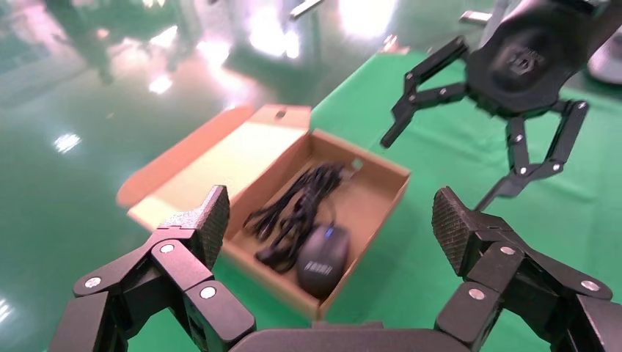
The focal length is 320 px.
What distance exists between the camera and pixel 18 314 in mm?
429

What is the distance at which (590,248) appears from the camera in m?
0.449

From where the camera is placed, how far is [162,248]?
105mm

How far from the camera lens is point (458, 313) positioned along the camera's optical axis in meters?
0.076

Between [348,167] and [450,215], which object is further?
[348,167]

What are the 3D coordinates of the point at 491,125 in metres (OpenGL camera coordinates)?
(0.355, 0.109, -0.628)

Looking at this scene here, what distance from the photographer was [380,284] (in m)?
0.429

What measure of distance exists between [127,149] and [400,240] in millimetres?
552

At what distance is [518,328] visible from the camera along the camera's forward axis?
385 mm

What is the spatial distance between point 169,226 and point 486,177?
0.551m

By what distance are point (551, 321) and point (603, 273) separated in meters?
0.465

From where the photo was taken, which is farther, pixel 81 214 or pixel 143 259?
pixel 81 214

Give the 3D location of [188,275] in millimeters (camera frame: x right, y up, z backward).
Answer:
(-36, -28, -92)

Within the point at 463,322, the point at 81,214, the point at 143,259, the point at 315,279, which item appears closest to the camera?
the point at 463,322

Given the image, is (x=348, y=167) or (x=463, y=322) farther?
(x=348, y=167)

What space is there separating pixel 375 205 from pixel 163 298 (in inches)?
17.03

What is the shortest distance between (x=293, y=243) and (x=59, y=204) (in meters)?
0.433

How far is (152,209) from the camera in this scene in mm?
508

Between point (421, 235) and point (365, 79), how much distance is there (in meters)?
0.417

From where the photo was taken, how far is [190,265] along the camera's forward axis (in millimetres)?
97

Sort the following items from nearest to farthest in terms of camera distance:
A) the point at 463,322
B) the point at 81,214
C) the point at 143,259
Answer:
the point at 463,322 → the point at 143,259 → the point at 81,214

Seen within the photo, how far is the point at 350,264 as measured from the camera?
0.442 m

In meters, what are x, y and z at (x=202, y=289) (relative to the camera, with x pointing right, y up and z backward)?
(-0.030, -0.030, -0.087)
